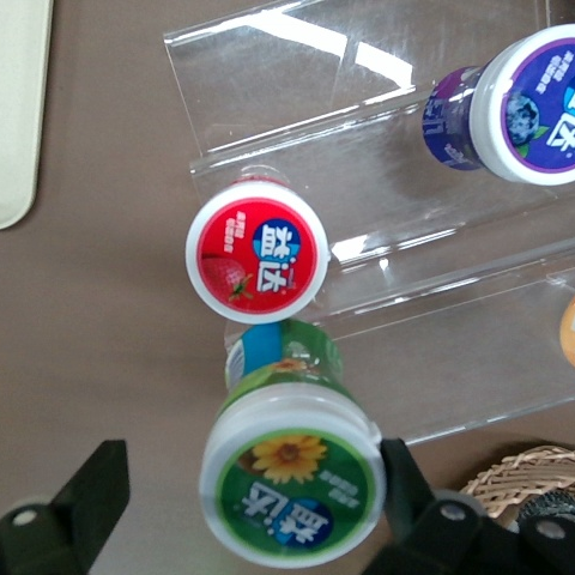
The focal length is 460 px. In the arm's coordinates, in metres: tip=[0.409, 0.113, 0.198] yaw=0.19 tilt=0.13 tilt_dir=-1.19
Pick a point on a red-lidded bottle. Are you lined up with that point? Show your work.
Red-lidded bottle: at (256, 252)
Where the gripper would land: (257, 446)
Error right in the image ≈ 0.000 m
Error up in the image ≈ 0.060 m
Image right, in the arm's axes = (cos(yaw), sin(yaw)) = (cos(0.19), sin(0.19)) = (0.982, 0.189)
Image up, in the arm's axes = (-sin(yaw), cos(yaw)) = (-0.189, 0.982)
Move = error right · image right + error up · image up = 0.000 · (0.982, 0.189) + 0.060 · (-0.189, 0.982) = (-0.011, 0.059) m
New position = tip + move = (0.409, 0.113) + (-0.011, 0.059) = (0.398, 0.172) m
Distance to move = √((-0.011)² + 0.059²) = 0.060 m
Lined up (within 0.02 m)? 0.060 ≥ 0.02, so no
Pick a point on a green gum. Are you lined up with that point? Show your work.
Green gum: at (291, 485)
Where the gripper would land: (257, 446)
Error right in the image ≈ 0.011 m
Error up in the image ≈ 0.003 m
Image right, in the arm's axes = (cos(yaw), sin(yaw)) = (cos(0.19), sin(0.19)) = (0.982, 0.189)
Image up, in the arm's axes = (-sin(yaw), cos(yaw)) = (-0.189, 0.982)
Move = error right · image right + error up · image up = 0.011 · (0.982, 0.189) + 0.003 · (-0.189, 0.982) = (0.010, 0.005) m
New position = tip + move = (0.409, 0.113) + (0.010, 0.005) = (0.419, 0.118) m
Distance to move = √(0.010² + 0.005²) = 0.011 m
Lined up (within 0.02 m)? 0.011 < 0.02, so yes
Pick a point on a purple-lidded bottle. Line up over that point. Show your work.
Purple-lidded bottle: at (550, 103)
Where the gripper would land: (257, 446)
Error right in the image ≈ 0.107 m
Error up in the image ≈ 0.111 m
Image right, in the arm's axes = (cos(yaw), sin(yaw)) = (cos(0.19), sin(0.19)) = (0.982, 0.189)
Image up, in the arm's axes = (-sin(yaw), cos(yaw)) = (-0.189, 0.982)
Move = error right · image right + error up · image up = 0.107 · (0.982, 0.189) + 0.111 · (-0.189, 0.982) = (0.084, 0.129) m
New position = tip + move = (0.409, 0.113) + (0.084, 0.129) = (0.493, 0.242) m
Distance to move = √(0.084² + 0.129²) = 0.154 m
Lined up before the move (within 0.02 m)? 0.154 ≥ 0.02, so no
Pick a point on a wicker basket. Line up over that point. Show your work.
Wicker basket: at (532, 480)
Where the gripper would land: (257, 446)
Error right in the image ≈ 0.199 m
Error up in the image ≈ -0.147 m
Image right, in the arm's axes = (cos(yaw), sin(yaw)) = (cos(0.19), sin(0.19)) = (0.982, 0.189)
Image up, in the arm's axes = (-sin(yaw), cos(yaw)) = (-0.189, 0.982)
Move = error right · image right + error up · image up = 0.199 · (0.982, 0.189) + (-0.147) · (-0.189, 0.982) = (0.223, -0.107) m
New position = tip + move = (0.409, 0.113) + (0.223, -0.107) = (0.632, 0.006) m
Distance to move = √(0.223² + (-0.107)²) = 0.247 m
Lined up before the move (within 0.02 m)? 0.247 ≥ 0.02, so no
